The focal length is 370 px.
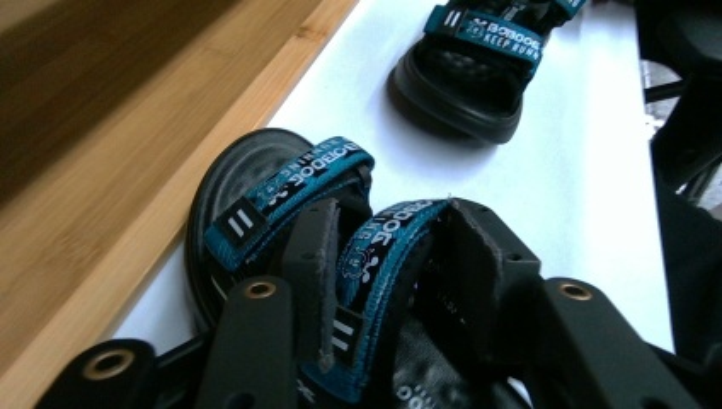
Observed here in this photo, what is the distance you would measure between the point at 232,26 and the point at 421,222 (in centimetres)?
22.7

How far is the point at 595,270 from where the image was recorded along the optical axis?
204 mm

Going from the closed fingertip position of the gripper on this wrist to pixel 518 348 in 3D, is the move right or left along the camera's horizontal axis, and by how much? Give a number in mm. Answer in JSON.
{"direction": "right", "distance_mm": 23}

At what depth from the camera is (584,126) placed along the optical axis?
267 millimetres

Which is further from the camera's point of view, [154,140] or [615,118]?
[615,118]

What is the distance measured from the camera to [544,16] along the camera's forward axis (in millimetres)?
231

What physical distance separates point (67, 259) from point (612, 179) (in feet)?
1.012

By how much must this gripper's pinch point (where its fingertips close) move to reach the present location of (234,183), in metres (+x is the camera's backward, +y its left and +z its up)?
(-0.059, 0.069, 0.018)

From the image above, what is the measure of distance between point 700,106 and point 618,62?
12.4cm

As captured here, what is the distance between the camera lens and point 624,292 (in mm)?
200

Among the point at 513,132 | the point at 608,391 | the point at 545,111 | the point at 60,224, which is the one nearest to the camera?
the point at 608,391

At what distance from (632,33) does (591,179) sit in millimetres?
218

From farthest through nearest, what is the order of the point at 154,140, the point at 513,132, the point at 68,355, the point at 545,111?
the point at 545,111 → the point at 513,132 → the point at 154,140 → the point at 68,355

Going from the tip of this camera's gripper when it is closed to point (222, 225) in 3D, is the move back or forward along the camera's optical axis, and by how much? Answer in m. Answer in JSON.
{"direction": "forward", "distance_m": 0.030}

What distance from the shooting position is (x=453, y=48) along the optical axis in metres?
0.213

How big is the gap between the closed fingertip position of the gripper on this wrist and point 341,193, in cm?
4.8

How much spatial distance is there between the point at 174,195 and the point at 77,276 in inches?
2.03

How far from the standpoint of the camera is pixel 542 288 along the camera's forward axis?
2.73 inches

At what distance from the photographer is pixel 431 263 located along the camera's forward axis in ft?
0.347

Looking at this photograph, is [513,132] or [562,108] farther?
[562,108]

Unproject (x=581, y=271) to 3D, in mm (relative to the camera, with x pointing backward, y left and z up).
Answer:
(-202, -121, -37)

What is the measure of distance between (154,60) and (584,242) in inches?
11.04

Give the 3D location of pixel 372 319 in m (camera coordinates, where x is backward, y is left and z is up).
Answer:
(-0.085, -0.002, -0.026)

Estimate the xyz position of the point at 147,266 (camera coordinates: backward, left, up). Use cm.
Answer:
(-15.9, 9.2, -2.7)

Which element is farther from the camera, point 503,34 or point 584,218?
point 584,218

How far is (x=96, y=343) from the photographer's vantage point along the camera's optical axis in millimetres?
142

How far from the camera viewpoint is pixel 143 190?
0.180 meters
